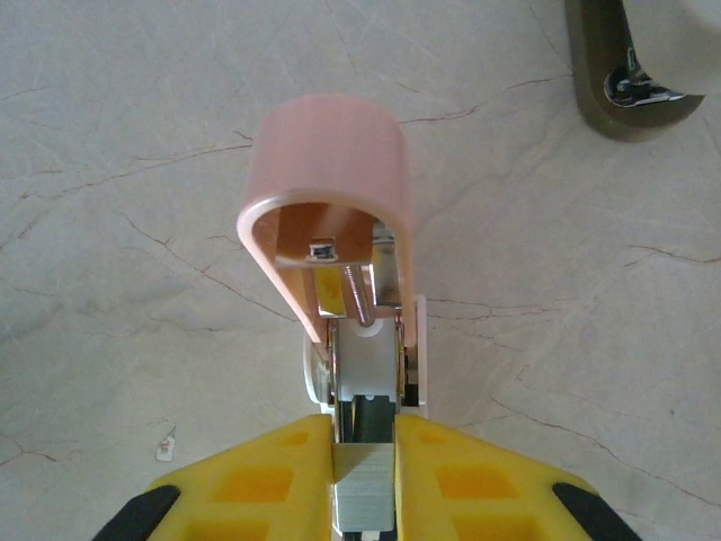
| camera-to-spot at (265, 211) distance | 0.058 metres |
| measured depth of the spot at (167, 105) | 0.129 metres |
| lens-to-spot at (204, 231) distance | 0.128 metres |
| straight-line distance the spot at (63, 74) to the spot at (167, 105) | 0.036 metres |
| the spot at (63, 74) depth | 0.134 metres |
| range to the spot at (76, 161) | 0.134 metres |
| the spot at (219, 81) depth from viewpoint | 0.127 metres |
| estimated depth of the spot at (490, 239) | 0.116 metres |
